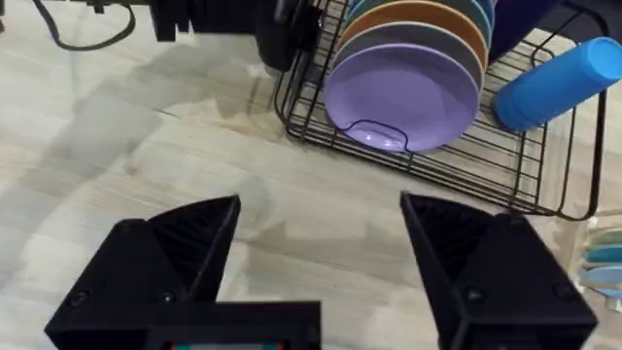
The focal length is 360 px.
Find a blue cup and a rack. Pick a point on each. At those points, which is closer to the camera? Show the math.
Blue cup: at (558, 83), depth ≈ 42.1 cm
Rack: at (457, 166), depth ≈ 50.9 cm
Compare the depths: 42.1 < 50.9
Closer to the camera: blue cup
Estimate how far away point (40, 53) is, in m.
0.453
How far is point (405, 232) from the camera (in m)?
0.473
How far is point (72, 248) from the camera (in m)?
0.410
